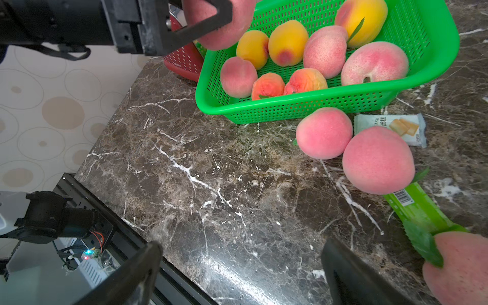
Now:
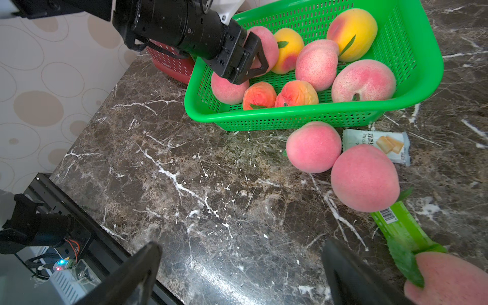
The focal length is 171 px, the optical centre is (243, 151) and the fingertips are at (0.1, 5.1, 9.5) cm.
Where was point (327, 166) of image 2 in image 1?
[338, 150]
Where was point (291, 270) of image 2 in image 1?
[305, 255]
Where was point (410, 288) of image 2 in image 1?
[429, 268]
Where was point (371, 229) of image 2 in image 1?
[387, 213]
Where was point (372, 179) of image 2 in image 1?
[385, 160]
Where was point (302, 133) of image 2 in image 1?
[311, 119]
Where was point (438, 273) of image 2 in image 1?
[458, 250]
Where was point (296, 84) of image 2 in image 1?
[304, 72]
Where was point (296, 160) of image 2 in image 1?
[307, 147]
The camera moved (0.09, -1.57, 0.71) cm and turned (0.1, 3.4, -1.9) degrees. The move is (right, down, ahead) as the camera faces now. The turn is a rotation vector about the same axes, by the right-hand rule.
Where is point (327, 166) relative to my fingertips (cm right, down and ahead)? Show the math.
Match in image 1: (338, 150)
Lens distortion: small, but non-square pixels can throw off triangulation
Depth ≈ 24.5 cm
Right of the camera ≈ 12.1 cm
Down from the camera ≈ 2.0 cm
From the fingertips = (right, down, depth) − fingertips = (12.1, 2.0, 24.5) − (0.1, 5.1, 9.5) = (12.0, -3.1, 15.0) cm
Would closing now pinch that exact spot? no
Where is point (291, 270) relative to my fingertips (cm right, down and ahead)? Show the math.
Match in image 1: (305, 255)
Lens distortion: small, but non-square pixels can throw off triangulation
Depth ≈ 25.1 cm
Right of the camera ≈ 7.1 cm
Down from the camera ≈ 16.3 cm
From the fingertips = (right, down, depth) − fingertips = (7.1, 16.3, 25.1) − (0.1, 5.1, 9.5) = (7.0, 11.2, 15.6) cm
Would closing now pinch that exact spot? no
